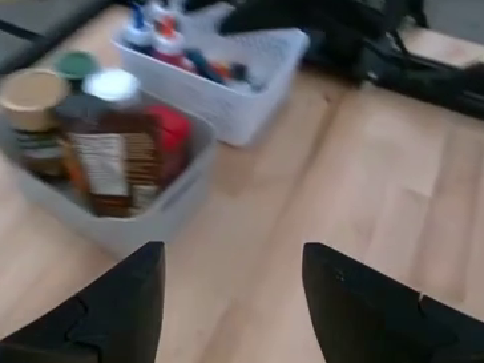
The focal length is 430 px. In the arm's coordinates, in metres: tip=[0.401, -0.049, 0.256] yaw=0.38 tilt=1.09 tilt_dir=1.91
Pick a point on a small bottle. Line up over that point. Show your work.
Small bottle: pixel (169, 40)
Going straight down, the gripper lands: below the image
Gap right in the image ≈ -0.031 m
Gap up in the image ≈ 0.372 m
Image right, in the arm's axes = (cos(yaw), sin(yaw)) = (cos(0.38), sin(0.38)) = (0.929, 0.371)
Image up, in the arm's axes = (-sin(yaw), cos(yaw)) = (-0.371, 0.929)
Move = gap right * image right + gap up * image up = -0.031 * (0.929, 0.371) + 0.372 * (-0.371, 0.929) = (-0.167, 0.334) m
Goal = tip + move = (0.401, -0.049) + (-0.167, 0.334) = (0.234, 0.285) m
Length of the move = sqrt((-0.167)^2 + 0.334^2) = 0.373 m
Lined up already (within 0.02 m)? 0.373 >= 0.02, so no
